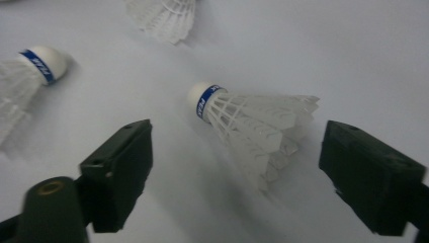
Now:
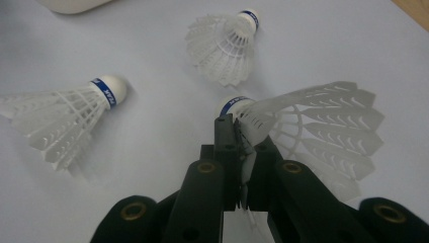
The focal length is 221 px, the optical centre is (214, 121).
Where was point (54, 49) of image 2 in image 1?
out of view
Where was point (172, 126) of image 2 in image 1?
[120, 92]
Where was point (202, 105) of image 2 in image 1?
[153, 67]
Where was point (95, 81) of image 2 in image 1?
[23, 51]
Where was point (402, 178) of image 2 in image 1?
[391, 110]
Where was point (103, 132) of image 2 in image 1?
[44, 109]
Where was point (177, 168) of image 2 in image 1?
hidden
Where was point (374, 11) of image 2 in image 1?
out of view
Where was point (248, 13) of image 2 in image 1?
out of view
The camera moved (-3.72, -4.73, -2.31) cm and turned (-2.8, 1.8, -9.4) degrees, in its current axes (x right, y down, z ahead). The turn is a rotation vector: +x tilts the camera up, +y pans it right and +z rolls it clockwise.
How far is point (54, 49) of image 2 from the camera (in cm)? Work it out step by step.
In image 1: out of view, so can't triangulate
Depth by eye ≈ 20.3 cm
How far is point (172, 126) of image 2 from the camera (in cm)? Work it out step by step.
In image 1: (120, 92)
Lens distortion: small
With the camera's turn undone = (120, 92) rotated by (2.8, -1.8, 9.4) degrees = (118, 65)
Parallax in y = 65 − 126 = -61 px
Pixels from centre = 65 − 121 = -56 px
Depth = (focal length × move down − pixels from centre × move ahead) / parallax = (221 × (-4.73) − (-56) × (-2.31)) / (-61) = (-1045.33 − 129.36) / (-61) = -1174.69 / (-61) = 19.3 cm
